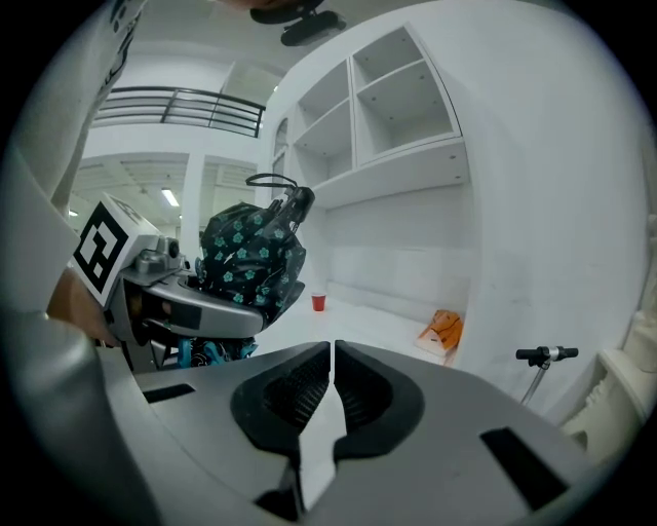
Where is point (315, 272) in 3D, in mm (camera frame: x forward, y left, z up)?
(878, 92, -43)

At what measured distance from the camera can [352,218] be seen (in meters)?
0.78

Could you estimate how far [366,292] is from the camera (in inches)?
28.83

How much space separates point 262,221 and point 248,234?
0.02m

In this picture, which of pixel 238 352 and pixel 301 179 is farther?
pixel 301 179

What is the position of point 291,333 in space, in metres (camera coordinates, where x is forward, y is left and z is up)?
(0.516, 0.145, -0.241)

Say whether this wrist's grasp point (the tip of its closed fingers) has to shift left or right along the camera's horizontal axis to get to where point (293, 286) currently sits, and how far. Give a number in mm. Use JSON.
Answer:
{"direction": "left", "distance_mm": 33}

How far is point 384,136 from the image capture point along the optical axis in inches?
20.14

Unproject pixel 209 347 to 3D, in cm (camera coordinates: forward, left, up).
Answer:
(10.5, 10.5, -7.1)

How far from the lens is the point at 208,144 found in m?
1.57

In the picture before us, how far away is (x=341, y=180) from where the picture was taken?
0.50 meters

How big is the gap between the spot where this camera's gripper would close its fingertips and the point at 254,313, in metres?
0.07

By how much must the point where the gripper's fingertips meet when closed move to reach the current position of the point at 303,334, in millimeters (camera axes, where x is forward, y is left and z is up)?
(404, 92, -187)

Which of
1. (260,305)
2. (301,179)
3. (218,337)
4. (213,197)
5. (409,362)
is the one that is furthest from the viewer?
(213,197)

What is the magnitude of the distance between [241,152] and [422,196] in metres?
2.69

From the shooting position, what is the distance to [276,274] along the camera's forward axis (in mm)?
146

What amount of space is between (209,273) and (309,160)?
88.8cm

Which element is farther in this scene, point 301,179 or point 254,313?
point 301,179

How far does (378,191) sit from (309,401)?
0.67 meters

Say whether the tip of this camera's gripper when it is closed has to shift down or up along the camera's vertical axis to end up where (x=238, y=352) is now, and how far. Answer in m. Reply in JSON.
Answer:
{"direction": "down", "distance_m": 0.032}

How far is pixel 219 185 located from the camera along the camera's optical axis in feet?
7.99

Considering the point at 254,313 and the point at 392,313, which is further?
the point at 392,313

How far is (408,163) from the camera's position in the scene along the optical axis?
0.36 metres

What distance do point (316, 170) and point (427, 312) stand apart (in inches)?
35.88

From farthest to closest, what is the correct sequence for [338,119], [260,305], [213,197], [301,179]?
[213,197]
[301,179]
[338,119]
[260,305]

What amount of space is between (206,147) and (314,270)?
8.289 feet

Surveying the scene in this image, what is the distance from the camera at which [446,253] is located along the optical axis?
1.584ft
